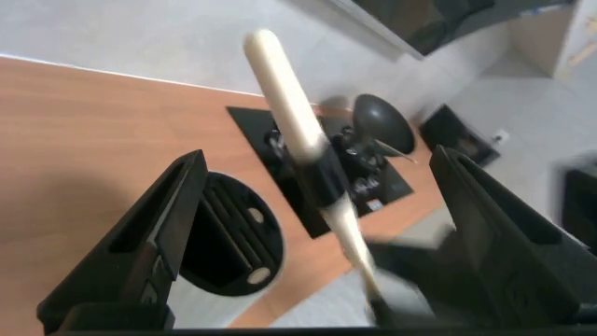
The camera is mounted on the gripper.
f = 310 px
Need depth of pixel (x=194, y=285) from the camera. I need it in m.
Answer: 0.228 meters
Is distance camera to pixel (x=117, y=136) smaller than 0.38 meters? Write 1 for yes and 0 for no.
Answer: 0
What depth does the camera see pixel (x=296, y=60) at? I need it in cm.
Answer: 94.4 centimeters
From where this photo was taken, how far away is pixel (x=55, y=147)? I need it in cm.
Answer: 44.1 centimeters
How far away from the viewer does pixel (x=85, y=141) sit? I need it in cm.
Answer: 47.8 centimeters
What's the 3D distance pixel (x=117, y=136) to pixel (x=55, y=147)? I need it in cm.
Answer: 9.5 centimeters
